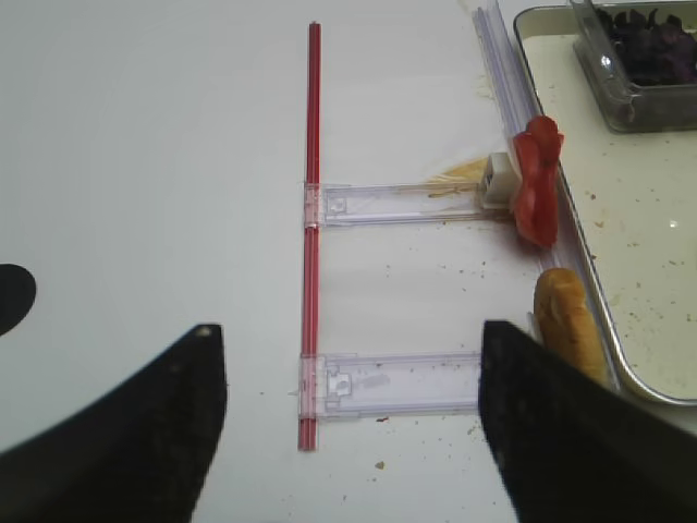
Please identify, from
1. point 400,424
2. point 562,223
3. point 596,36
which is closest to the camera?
point 400,424

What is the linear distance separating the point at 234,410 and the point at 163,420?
0.26 meters

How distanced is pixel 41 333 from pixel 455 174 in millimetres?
318

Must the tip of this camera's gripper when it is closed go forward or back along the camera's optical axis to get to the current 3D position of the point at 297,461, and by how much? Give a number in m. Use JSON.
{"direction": "forward", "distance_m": 0.189}

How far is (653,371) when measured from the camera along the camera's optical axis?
329 millimetres

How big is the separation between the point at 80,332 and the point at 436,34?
1.322ft

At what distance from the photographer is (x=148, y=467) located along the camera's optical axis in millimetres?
79

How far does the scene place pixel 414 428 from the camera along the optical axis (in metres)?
0.32

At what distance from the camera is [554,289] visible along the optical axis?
0.907ft

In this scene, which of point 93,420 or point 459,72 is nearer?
point 93,420

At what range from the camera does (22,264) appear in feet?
1.28

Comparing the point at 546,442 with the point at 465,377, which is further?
the point at 465,377

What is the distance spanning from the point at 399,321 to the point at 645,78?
0.28 metres

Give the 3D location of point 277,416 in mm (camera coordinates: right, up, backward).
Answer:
(-44, -109, -324)

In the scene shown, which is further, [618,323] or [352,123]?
[352,123]

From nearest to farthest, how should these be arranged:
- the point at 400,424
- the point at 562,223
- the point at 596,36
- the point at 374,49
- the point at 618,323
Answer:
the point at 400,424 → the point at 618,323 → the point at 562,223 → the point at 596,36 → the point at 374,49

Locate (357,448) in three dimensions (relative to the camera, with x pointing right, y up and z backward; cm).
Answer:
(0.5, -12.3, -31.3)

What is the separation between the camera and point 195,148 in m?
0.45

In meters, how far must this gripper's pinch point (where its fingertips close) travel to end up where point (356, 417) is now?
0.22

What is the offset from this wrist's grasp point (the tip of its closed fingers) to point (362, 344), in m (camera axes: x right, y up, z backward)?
(0.007, -0.042, -0.226)

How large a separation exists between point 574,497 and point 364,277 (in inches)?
11.81

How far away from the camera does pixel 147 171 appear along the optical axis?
0.44 metres

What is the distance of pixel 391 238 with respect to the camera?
39.1 centimetres

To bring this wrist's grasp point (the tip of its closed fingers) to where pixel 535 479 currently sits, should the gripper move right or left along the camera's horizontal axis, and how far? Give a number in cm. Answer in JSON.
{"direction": "right", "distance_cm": 3.0}

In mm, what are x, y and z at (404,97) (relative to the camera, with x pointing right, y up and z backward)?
(49, 123, -473)

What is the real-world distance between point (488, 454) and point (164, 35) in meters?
0.47

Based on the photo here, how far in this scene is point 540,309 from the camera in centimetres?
29.8
